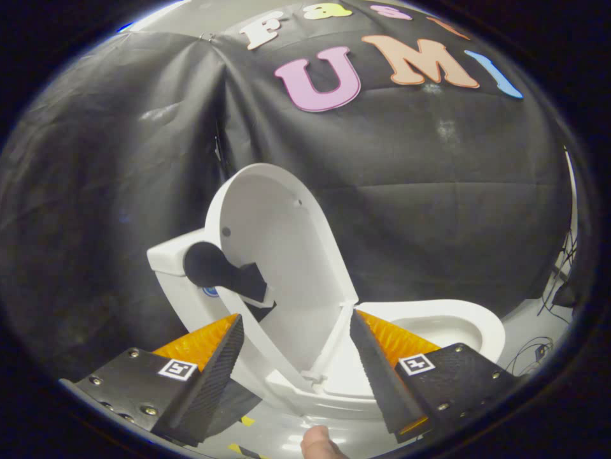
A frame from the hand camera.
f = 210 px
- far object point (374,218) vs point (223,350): point (374,218)
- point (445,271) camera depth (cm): 54.3
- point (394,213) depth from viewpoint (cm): 58.3
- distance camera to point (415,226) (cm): 56.1
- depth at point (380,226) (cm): 61.7
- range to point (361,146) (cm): 57.1
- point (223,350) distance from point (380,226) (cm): 60.3
